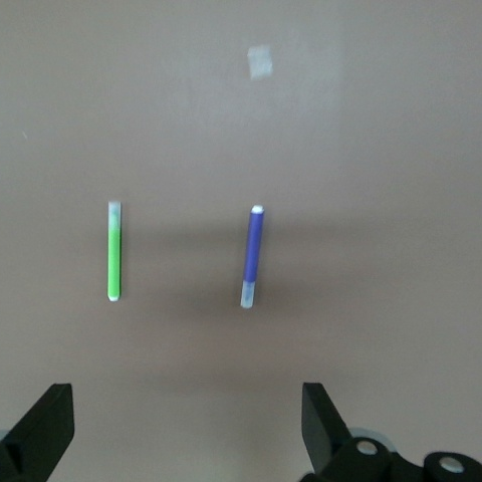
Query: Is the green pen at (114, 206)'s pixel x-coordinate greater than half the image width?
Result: No
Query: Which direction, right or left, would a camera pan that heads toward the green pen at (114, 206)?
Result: Left
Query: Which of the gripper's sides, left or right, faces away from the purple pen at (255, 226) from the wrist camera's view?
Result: Left
